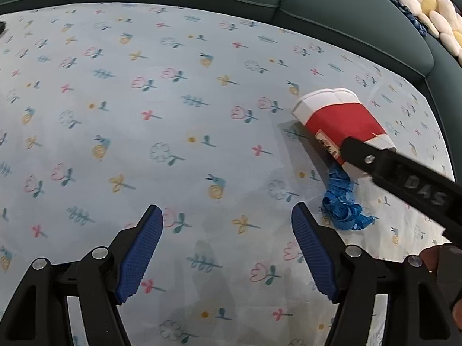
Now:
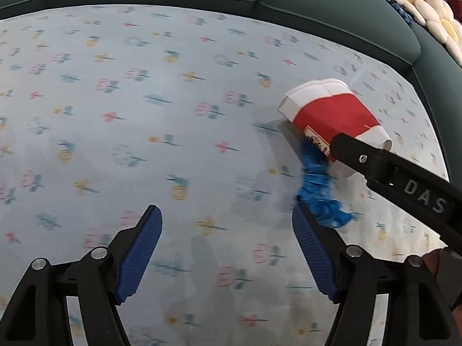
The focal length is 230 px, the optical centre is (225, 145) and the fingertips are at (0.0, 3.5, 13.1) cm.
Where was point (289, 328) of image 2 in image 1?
[311, 323]
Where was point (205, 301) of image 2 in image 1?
[237, 296]
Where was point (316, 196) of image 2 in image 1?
[341, 200]
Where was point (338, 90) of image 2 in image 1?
[348, 99]
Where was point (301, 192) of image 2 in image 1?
[328, 195]
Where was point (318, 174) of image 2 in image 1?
[342, 179]
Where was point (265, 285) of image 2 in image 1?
[293, 281]
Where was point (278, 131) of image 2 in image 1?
[306, 137]
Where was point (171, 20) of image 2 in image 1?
[203, 23]
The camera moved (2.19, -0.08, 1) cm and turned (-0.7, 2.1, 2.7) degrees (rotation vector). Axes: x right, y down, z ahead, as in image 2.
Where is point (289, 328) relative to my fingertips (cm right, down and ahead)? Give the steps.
Match in image 1: (311, 323)
Lens distortion: too large to triangulate
Depth by eye: about 12.7 cm
Right of the camera: about 4.8 cm
Down from the camera: about 13.8 cm
Offset = (right, down, depth) - fingertips = (4.8, 13.8, 12.7) - (0.0, 3.5, 13.1) = (4.8, 10.3, -0.4) cm
Would the fingertips close on that exact spot? no
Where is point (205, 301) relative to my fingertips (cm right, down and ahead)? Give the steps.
Match in image 1: (237, 296)
Lens distortion: too large to triangulate
Depth by eye: about 12.9 cm
Right of the camera: about -1.4 cm
Down from the camera: about 10.6 cm
Offset = (right, down, depth) - fingertips = (-1.4, 10.6, 12.9) - (0.0, 3.5, 13.1) = (-1.4, 7.1, -0.2) cm
Would the fingertips close on that exact spot? no
